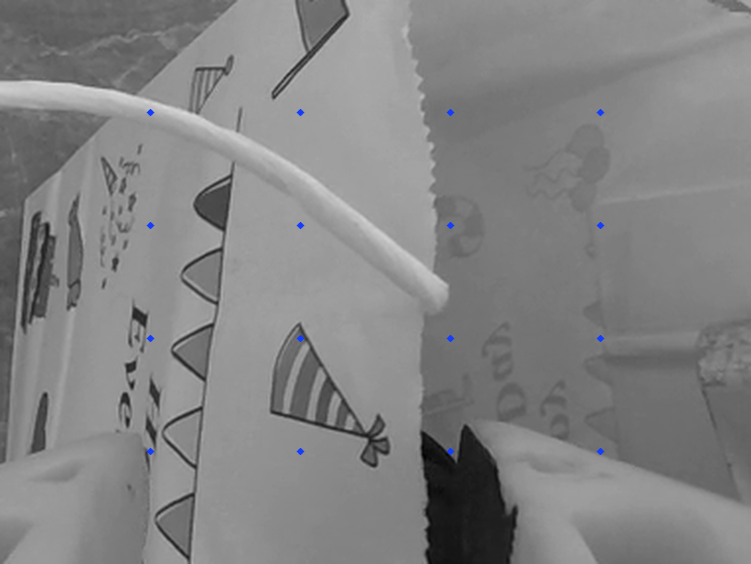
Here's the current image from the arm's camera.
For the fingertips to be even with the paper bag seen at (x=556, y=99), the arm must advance 0.123 metres.
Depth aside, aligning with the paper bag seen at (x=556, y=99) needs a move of 0.067 metres to the right and 0.003 metres up.
